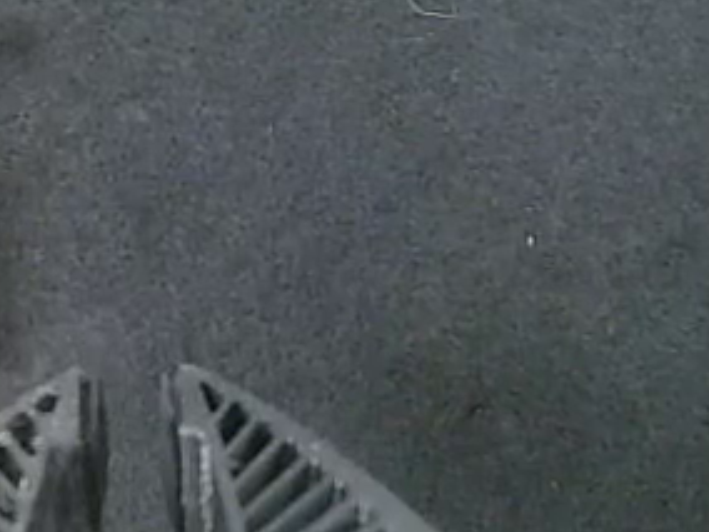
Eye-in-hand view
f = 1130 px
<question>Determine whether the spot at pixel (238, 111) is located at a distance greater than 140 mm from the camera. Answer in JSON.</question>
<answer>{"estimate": true}</answer>
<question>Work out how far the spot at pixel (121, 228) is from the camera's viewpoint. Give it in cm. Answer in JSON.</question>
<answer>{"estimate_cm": 22.0}</answer>
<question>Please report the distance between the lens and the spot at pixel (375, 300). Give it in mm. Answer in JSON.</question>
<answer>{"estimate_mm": 215}</answer>
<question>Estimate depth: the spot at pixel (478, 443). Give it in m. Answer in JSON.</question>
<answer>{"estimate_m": 0.204}</answer>
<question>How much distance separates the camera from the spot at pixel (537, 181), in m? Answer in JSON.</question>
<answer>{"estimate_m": 0.228}</answer>
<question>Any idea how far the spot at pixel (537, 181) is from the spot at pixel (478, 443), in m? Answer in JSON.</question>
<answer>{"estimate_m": 0.056}</answer>
